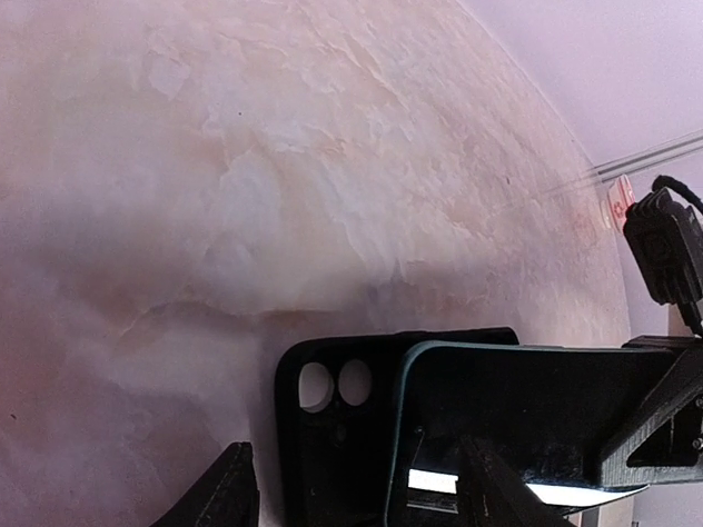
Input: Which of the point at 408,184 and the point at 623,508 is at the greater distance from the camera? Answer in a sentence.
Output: The point at 623,508 is deeper.
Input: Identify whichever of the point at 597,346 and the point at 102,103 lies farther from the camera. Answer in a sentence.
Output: The point at 597,346 is further away.
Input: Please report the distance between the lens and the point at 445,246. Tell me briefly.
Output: Somewhere near 0.196 metres.
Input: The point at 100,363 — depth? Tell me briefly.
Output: 0.083 metres.
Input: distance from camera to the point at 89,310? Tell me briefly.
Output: Approximately 0.084 metres.
